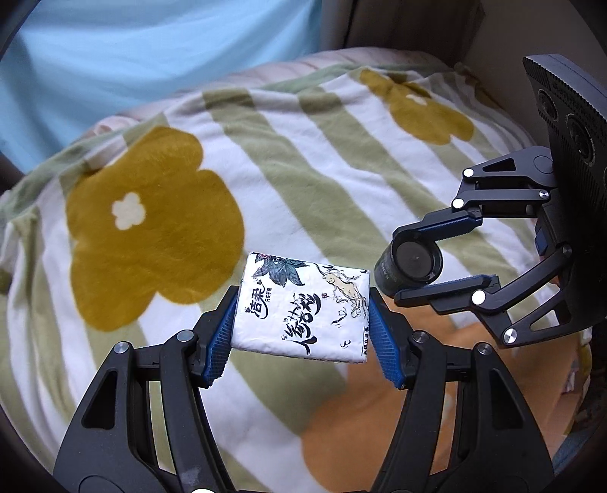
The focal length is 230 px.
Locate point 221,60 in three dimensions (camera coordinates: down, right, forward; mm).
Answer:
(-521, -249, 528)

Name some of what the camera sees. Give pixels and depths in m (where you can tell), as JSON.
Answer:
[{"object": "white tissue pack", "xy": [303, 307], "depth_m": 0.102}, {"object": "light blue sheet", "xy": [151, 57]}, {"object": "fleece blanket", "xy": [303, 159], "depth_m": 0.303}]

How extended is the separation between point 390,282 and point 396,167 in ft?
0.834

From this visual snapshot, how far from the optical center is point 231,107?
321 millimetres

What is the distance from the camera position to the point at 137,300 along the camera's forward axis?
186 millimetres

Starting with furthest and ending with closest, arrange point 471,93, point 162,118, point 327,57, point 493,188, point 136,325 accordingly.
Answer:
1. point 471,93
2. point 327,57
3. point 162,118
4. point 136,325
5. point 493,188

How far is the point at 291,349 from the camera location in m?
0.094

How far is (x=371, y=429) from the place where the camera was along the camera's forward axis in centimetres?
16.4

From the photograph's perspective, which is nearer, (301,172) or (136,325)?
(136,325)

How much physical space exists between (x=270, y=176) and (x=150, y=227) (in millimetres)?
153

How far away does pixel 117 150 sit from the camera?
246 mm

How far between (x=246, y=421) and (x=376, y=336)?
15.6 cm

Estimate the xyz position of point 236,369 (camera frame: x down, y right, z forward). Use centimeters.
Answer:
(11.7, -5.8, 17.1)

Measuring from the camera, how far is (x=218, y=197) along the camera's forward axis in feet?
0.812

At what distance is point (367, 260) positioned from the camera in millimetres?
244

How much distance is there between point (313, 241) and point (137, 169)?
243mm

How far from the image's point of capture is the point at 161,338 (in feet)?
0.565

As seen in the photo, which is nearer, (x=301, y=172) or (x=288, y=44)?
(x=301, y=172)
